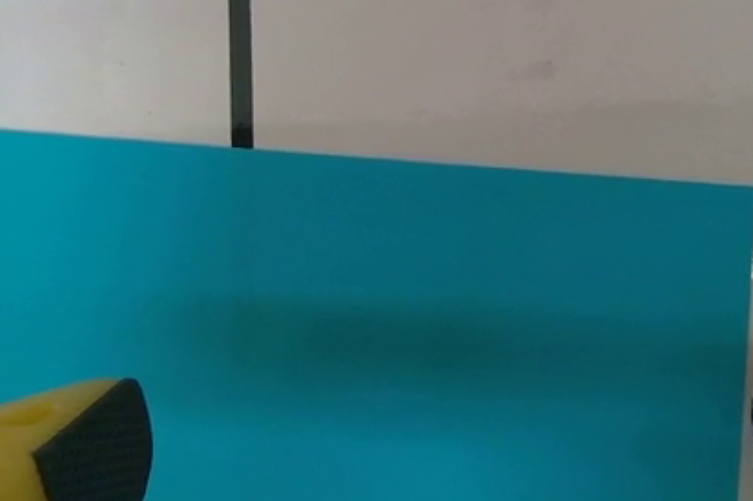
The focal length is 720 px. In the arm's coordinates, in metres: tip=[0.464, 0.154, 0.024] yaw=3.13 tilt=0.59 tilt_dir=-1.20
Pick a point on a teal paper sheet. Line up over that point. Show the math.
Teal paper sheet: pixel (412, 368)
Spot straight below the gripper: (463, 392)
Offset right in the image ~ -0.007 m
Offset up in the image ~ 0.003 m
Image right, in the arm's axes = (cos(yaw), sin(yaw)) = (cos(3.13), sin(3.13)) = (-1.000, 0.012)
Image up, in the arm's axes = (-sin(yaw), cos(yaw)) = (-0.012, -1.000)
Move = offset right * image right + offset up * image up = -0.007 * (-1.000, 0.012) + 0.003 * (-0.012, -1.000) = (0.007, -0.003) m
Target = tip + move = (0.464, 0.154) + (0.007, -0.003) = (0.471, 0.151) m
Length of the move = sqrt(0.007**2 + (-0.003)**2) = 0.008 m
Already lined up (within 0.02 m)? 0.008 < 0.02, so yes
